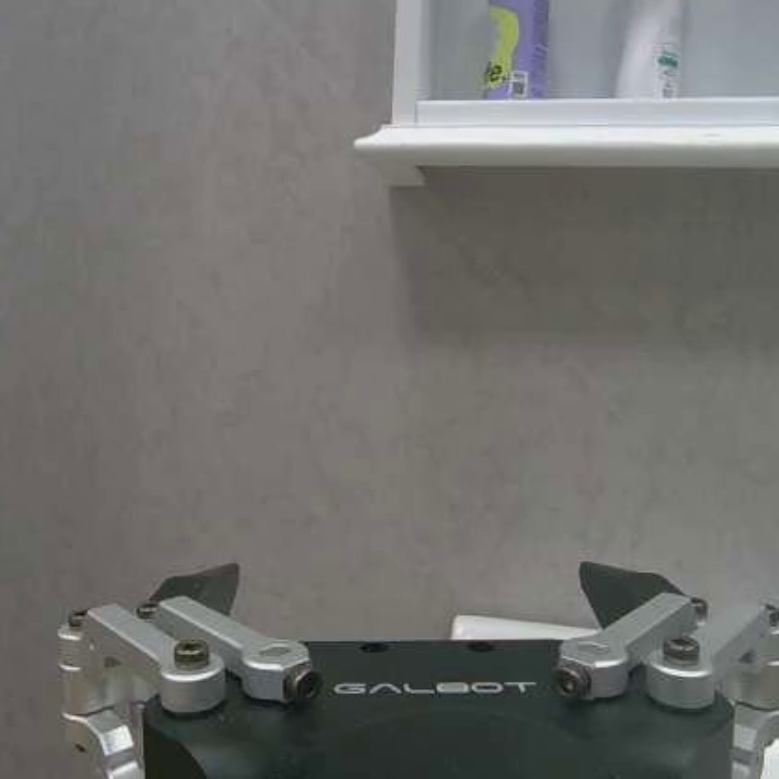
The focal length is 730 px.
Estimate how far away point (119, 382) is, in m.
0.67
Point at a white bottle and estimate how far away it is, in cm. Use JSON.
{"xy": [649, 75], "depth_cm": 50.5}
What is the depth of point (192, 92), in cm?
62.3
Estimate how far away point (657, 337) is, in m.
0.57
